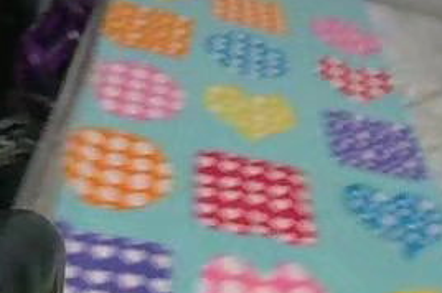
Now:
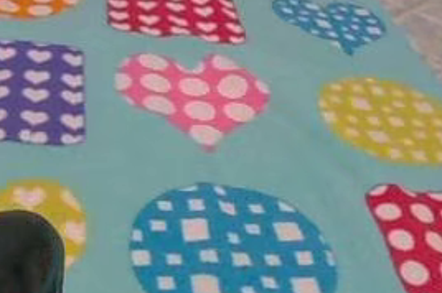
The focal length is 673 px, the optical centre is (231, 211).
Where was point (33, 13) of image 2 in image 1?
[130, 203]
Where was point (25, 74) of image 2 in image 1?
[121, 277]
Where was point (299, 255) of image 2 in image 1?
out of view
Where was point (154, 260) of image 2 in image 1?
out of view
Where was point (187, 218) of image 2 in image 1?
out of view
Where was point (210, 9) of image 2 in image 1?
[287, 201]
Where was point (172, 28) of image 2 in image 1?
[251, 224]
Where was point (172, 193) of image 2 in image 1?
out of view
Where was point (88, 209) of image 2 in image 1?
out of view
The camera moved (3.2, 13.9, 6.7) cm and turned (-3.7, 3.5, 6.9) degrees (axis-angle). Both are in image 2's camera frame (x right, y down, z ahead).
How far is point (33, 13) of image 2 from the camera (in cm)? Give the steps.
Same point in image 1: (130, 203)
Lens distortion: small
Corrected for the turn = (130, 203) rotated by (3.7, -3.5, -6.9) degrees = (84, 174)
Shift in y = 174 - 13 = 161 px
Pixels from centre = 174 - 211 = -37 px
Depth = (focal length * move down - pixels from centre * move ahead) / shift = (673 * 13.9 - (-37) * 6.7) / 161 = (9354.7 - (-247.9)) / 161 = 9602.6 / 161 = 59.6 cm
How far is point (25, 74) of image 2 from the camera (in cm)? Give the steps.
Same point in image 1: (121, 277)
Lens distortion: small
Corrected for the turn = (121, 277) rotated by (3.7, -3.5, -6.9) degrees = (85, 249)
Shift in y = 249 - 74 = 175 px
Pixels from centre = 249 - 211 = 38 px
Depth = (focal length * move down - pixels from centre * move ahead) / shift = (673 * 13.9 - 38 * 6.7) / 175 = (9354.7 - 254.6) / 175 = 9100.1 / 175 = 52.0 cm
